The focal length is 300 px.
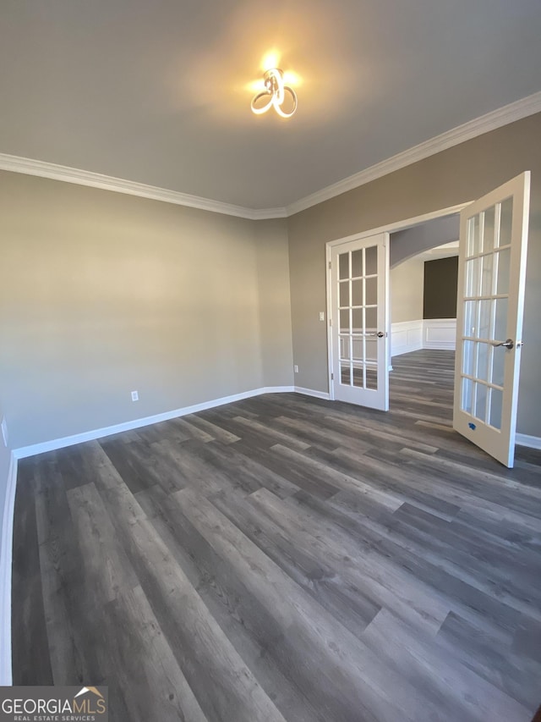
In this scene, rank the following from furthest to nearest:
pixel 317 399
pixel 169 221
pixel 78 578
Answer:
pixel 317 399
pixel 169 221
pixel 78 578

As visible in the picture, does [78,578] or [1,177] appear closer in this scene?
[78,578]

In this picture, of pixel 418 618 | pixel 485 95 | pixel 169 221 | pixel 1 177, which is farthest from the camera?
pixel 169 221

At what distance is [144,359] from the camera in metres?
3.59

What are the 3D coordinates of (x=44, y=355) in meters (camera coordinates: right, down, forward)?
(-2.28, -0.06, 2.97)

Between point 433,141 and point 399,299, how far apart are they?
5376mm

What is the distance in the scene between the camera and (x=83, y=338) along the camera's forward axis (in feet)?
10.4

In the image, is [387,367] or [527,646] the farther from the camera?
[387,367]

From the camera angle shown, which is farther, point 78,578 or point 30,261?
point 30,261

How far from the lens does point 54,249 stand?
2.95m

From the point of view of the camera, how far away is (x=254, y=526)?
1.82 metres

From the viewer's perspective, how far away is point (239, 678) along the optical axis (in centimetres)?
105

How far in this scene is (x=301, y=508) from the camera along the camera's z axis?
1965 millimetres

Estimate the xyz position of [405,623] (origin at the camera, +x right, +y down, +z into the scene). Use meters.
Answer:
(0.56, 1.08, 1.22)

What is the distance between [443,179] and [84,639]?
4085 millimetres

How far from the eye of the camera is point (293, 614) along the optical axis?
1275 millimetres

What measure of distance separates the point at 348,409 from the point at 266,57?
11.1 ft

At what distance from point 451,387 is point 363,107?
392cm

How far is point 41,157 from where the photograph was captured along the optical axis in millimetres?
2715

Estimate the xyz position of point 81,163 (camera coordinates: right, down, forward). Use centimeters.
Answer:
(-183, -191, 285)

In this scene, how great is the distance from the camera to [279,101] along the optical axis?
195 centimetres

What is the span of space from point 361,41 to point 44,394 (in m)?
3.80

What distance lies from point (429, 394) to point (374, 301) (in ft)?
5.29
